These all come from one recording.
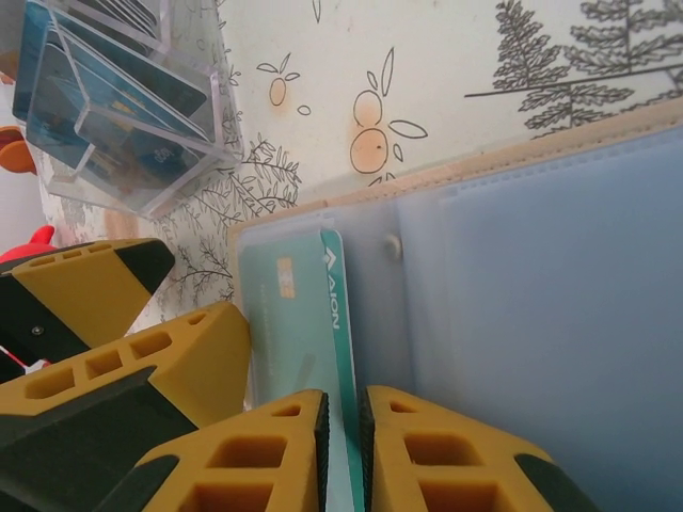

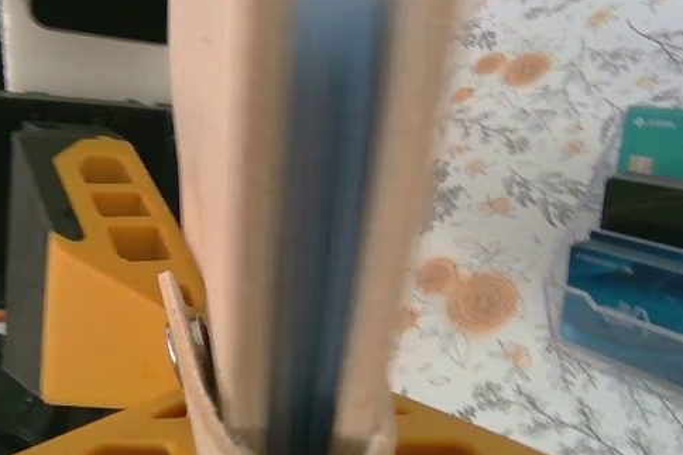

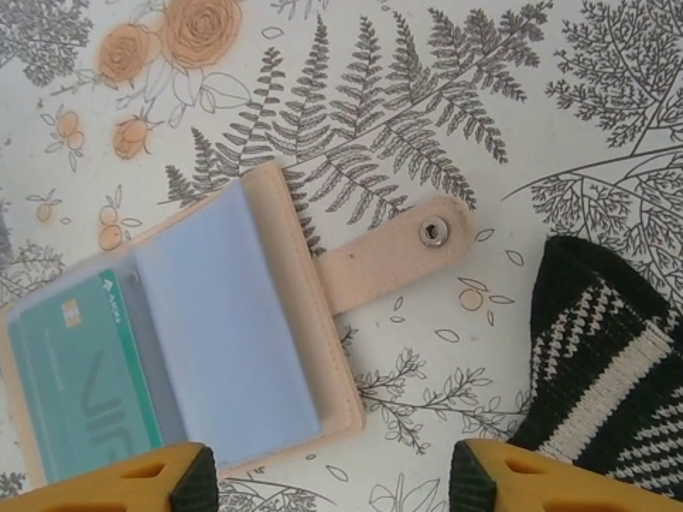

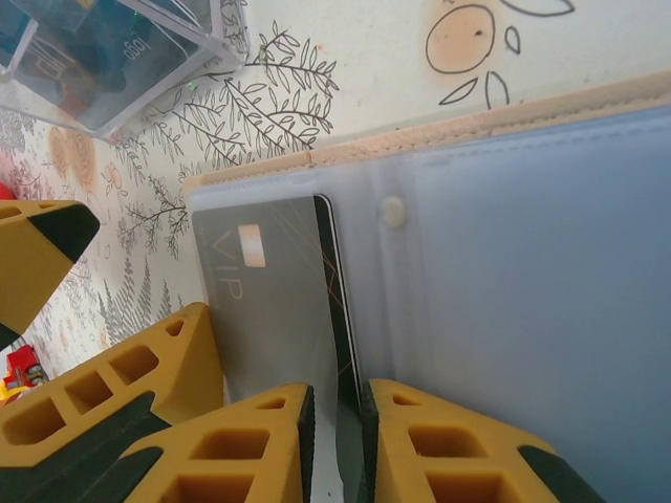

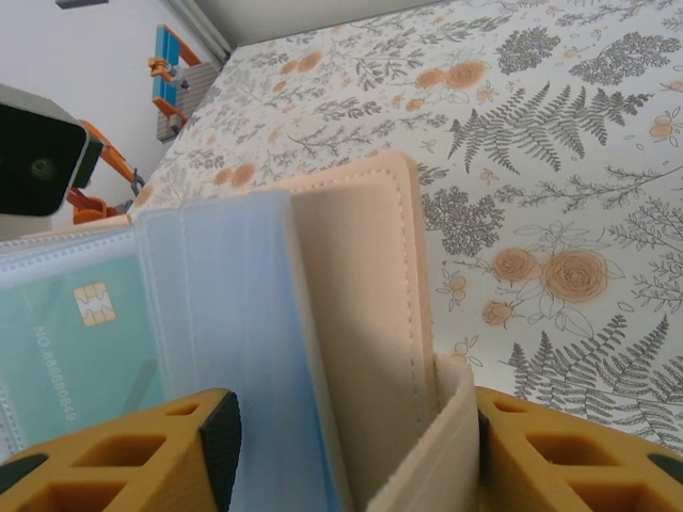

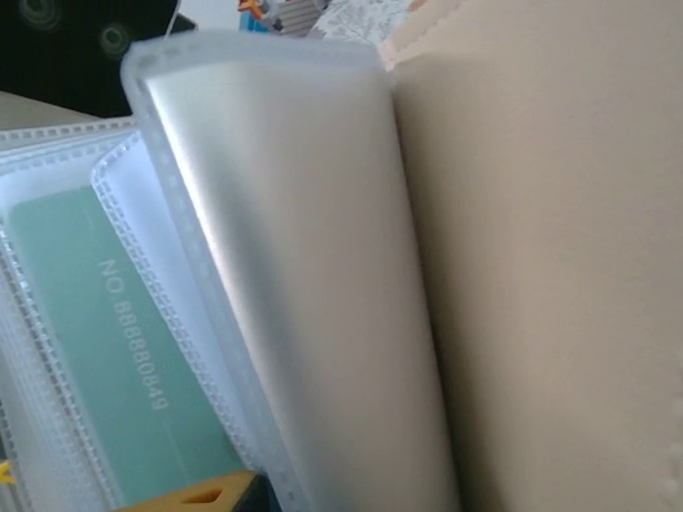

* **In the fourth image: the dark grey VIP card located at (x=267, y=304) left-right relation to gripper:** left
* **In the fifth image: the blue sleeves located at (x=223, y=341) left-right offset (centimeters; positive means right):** -3.0
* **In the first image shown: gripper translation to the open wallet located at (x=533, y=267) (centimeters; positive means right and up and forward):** (3.2, 3.8, -0.5)
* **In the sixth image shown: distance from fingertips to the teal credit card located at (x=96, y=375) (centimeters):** 5.6
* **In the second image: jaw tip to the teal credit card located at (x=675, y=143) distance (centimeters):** 27.5
